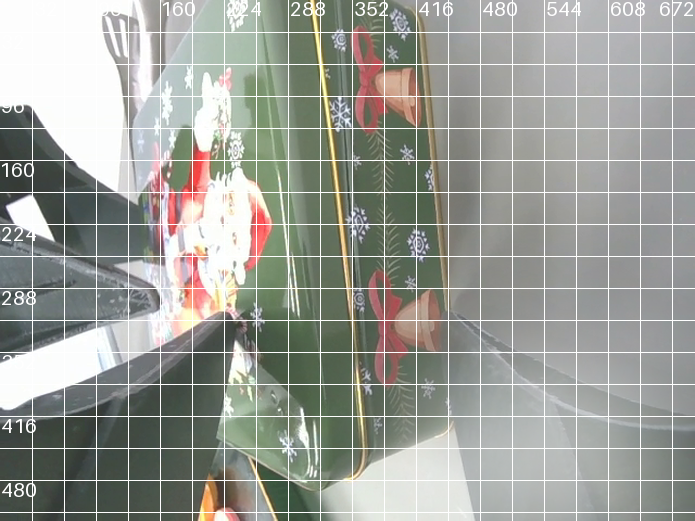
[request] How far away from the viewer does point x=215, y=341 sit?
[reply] 124 millimeters
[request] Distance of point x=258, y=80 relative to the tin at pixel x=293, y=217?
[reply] 43 millimeters
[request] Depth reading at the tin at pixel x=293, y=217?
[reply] 116 millimeters
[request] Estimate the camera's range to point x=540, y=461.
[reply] 74 millimeters
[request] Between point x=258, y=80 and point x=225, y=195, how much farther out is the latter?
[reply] 26 millimeters
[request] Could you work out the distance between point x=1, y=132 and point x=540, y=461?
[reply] 293 millimeters
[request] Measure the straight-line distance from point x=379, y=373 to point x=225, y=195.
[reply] 80 millimeters
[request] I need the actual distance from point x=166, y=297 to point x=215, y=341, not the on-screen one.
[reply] 101 millimeters
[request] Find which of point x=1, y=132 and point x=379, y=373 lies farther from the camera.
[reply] Point x=1, y=132
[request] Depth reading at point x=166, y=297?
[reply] 211 millimeters
